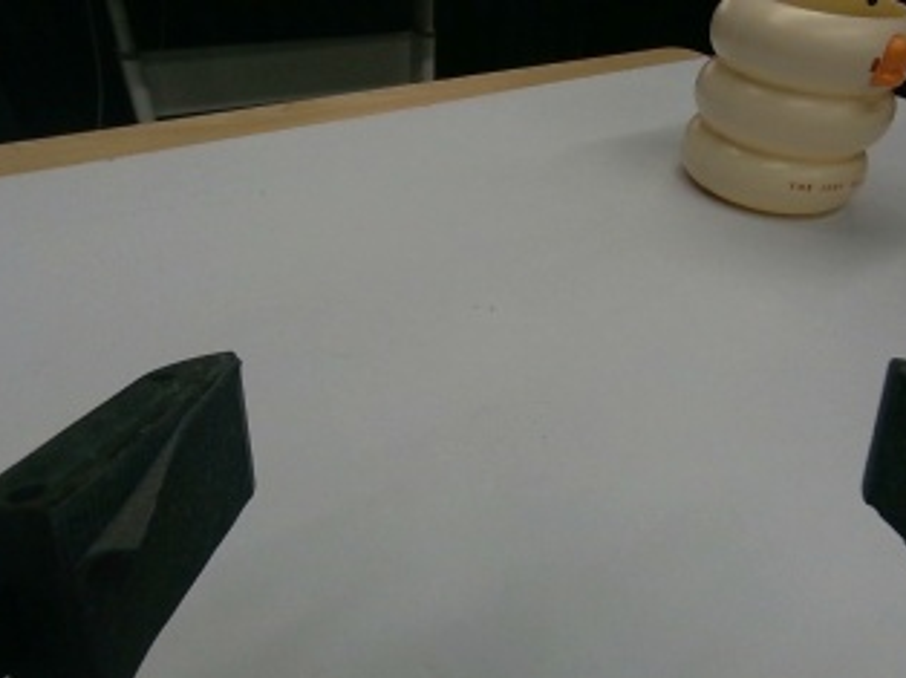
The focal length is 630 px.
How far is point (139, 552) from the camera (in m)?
0.063
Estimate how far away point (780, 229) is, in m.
0.333
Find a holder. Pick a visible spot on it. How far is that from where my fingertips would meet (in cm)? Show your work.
Where the fingertips would meet: pixel (551, 382), depth: about 11.2 cm
Holder: pixel (797, 111), depth: about 30.1 cm
Forward = object depth - fingertip depth = 30.1 - 11.2 = 18.9 cm
Right of the fingertips: about 13.8 cm
Down from the fingertips: about -12.1 cm
Total distance = sqrt(forward^2 + right^2 + down^2) = sqrt(18.9^2 + 13.8^2 + (-12.1)^2) = 26.3 cm
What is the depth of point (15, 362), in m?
0.214
